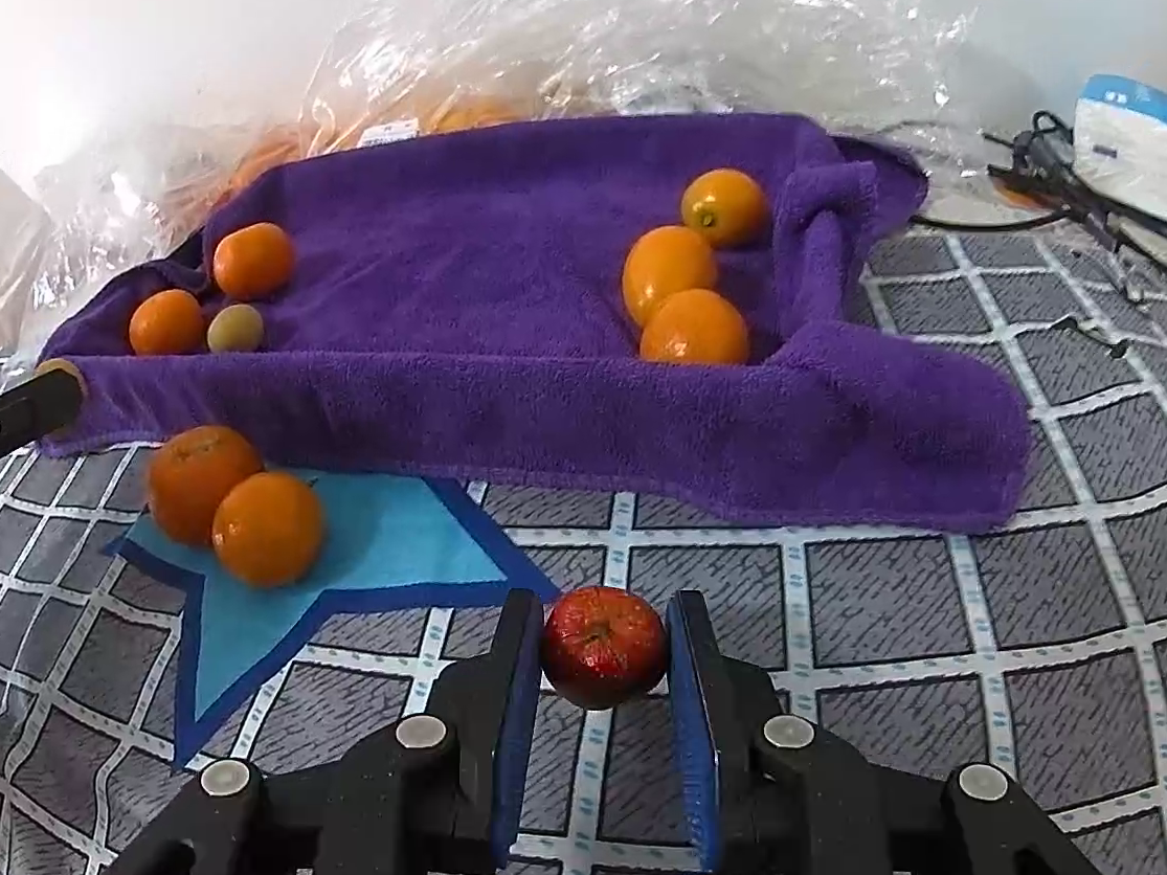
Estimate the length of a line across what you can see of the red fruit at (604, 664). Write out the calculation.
Real size ≈ 2.2 cm
Endpoints: (604, 586), (604, 709)
Apparent size = 709 − 586 = 123 px
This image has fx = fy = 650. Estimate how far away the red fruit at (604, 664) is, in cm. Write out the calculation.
Distance from the camera = focal length × real size ÷ apparent size = 650 × 2.2 ÷ 123 = 11.6 cm
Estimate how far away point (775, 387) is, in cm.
14.2
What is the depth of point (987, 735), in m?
0.107
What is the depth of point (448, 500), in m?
0.180
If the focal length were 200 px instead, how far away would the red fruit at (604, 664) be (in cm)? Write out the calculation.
Distance from the camera = focal length × real size ÷ apparent size = 200 × 2.2 ÷ 123 = 3.6 cm
